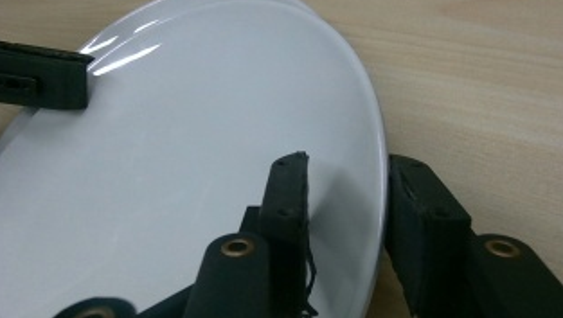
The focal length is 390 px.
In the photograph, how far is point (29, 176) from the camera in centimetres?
20.5

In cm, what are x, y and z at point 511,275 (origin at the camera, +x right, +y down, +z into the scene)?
(3.6, 1.9, 5.9)

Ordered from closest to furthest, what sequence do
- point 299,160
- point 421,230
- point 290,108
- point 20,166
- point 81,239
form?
point 421,230, point 299,160, point 290,108, point 81,239, point 20,166

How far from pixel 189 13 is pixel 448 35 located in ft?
0.40

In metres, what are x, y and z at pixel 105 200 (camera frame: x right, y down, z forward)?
(-0.081, 0.019, 0.188)

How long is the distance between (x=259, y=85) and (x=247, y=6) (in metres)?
0.04

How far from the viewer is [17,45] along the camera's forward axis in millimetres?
209

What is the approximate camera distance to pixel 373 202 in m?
0.09

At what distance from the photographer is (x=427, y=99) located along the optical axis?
146mm

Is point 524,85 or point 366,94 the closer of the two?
point 366,94

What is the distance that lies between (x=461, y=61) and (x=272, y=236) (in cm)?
11.4

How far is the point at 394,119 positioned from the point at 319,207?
5.6cm

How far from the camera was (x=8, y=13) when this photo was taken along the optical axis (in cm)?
37.8

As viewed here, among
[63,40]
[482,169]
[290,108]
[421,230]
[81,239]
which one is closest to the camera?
[421,230]

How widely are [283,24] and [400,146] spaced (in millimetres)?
72

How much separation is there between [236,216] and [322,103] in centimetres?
5.2

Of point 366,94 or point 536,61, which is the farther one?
point 536,61

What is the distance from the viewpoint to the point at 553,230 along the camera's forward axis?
108 millimetres

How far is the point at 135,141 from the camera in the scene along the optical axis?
0.19m

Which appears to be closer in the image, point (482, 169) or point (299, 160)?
point (299, 160)

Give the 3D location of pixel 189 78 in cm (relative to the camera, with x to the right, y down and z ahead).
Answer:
(-4.3, -3.8, 18.8)

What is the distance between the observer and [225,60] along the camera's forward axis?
18.1 centimetres

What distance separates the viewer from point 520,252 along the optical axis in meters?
0.06
